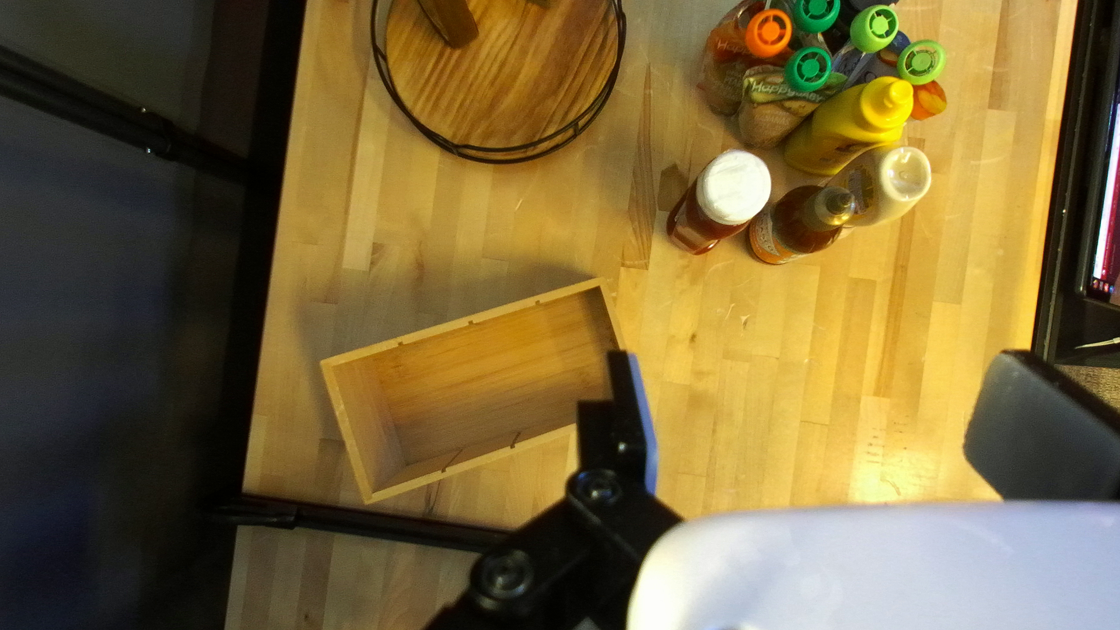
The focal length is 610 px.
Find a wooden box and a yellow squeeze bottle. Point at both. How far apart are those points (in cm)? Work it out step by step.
Wooden box: pixel (457, 392), depth ≈ 61.4 cm
Yellow squeeze bottle: pixel (857, 121), depth ≈ 48.7 cm
Difference in the image plane ≈ 41.0 cm
Depth difference = 61.4 - 48.7 = 12.7 cm
Distance = √(difference in the image plane² + depth difference²) = √(41.0² + 12.7²) = 42.9 cm
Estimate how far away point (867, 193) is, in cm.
49.2
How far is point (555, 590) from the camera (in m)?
0.095
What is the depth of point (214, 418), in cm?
80.2
